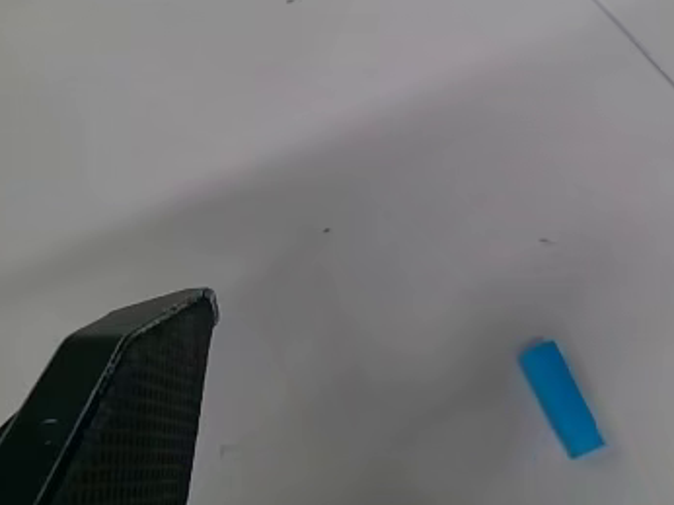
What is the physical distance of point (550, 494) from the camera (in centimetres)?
19.7

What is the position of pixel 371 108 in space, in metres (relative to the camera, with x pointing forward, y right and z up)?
(0.263, 0.012, 0.049)

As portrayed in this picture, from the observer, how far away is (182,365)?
0.300 feet

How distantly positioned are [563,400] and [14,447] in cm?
17.4

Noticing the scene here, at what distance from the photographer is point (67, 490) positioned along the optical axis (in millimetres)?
62

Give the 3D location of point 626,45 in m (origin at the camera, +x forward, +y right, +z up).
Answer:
(0.306, 0.117, 0.083)

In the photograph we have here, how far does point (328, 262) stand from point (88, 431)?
164 mm

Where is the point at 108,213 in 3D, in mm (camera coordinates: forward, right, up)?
(225, -66, 11)

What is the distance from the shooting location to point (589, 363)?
22.2 centimetres

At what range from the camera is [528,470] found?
0.660ft

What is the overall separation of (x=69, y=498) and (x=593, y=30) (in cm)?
29.6

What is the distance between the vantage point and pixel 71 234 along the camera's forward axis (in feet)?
0.722

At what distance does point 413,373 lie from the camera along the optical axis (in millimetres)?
213

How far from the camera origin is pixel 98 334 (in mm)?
79

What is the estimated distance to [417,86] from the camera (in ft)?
0.896

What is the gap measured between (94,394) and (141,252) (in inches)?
6.10

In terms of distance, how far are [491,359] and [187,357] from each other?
0.141m

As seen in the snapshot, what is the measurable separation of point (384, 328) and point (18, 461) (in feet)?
0.529
